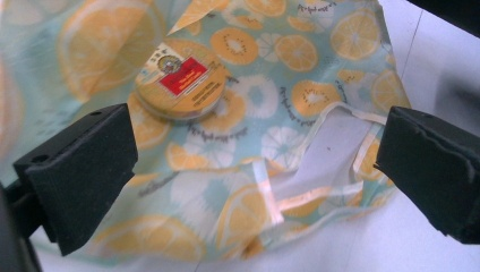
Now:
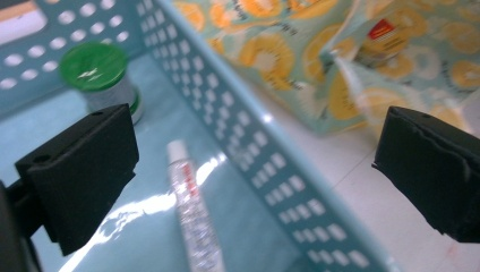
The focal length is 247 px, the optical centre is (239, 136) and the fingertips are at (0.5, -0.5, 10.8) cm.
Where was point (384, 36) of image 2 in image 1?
[193, 85]
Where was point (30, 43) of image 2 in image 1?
out of view
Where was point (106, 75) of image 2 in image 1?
out of view
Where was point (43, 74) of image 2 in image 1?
out of view
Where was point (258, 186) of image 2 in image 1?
out of view
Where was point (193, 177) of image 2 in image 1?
out of view
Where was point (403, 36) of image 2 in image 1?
[220, 77]
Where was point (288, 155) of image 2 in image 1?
out of view
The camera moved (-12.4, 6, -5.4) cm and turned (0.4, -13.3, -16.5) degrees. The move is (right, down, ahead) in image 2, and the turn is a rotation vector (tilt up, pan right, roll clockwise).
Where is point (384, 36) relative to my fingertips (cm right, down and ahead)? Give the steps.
Same point in image 1: (193, 85)
Lens distortion: small
Without the rotation = (193, 85) rotated by (-0.4, 13.3, 16.5) degrees = (266, 85)
Disparity in x = 266 - 384 = -118 px
Pixels from centre = 266 - 239 = 27 px
Depth = (focal length * move right - pixels from centre * move ahead) / disparity = (247 * (-12.4) - 27 * (-5.4)) / (-118) = (-3062.8 - (-145.8)) / (-118) = -2917 / (-118) = 24.7 cm
Right of the camera = (x - centre x) * depth / focal length = (384 - 239) * 24.7 / 247 = 14.5 cm
Down from the camera = (y - centre y) * depth / focal length = (36 - 136) * 24.7 / 247 = -10.0 cm
Offset = (right, down, depth) - fingertips = (14.5, -10.0, 24.7) - (0.5, -0.5, 10.8) = (14.0, -9.5, 13.9) cm
If I closed now, would that point be between the fingertips? no
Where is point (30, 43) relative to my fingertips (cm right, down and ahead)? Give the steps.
Same point in image 1: out of view, so can't triangulate
Depth by eye ≈ 16.8 cm
Right of the camera ≈ -14.5 cm
Down from the camera ≈ -6.4 cm
Offset = (right, down, depth) - fingertips = (-14.5, -6.4, 16.8) - (0.5, -0.5, 10.8) = (-15.0, -5.9, 6.0) cm
If I closed now, would that point be between the fingertips? no
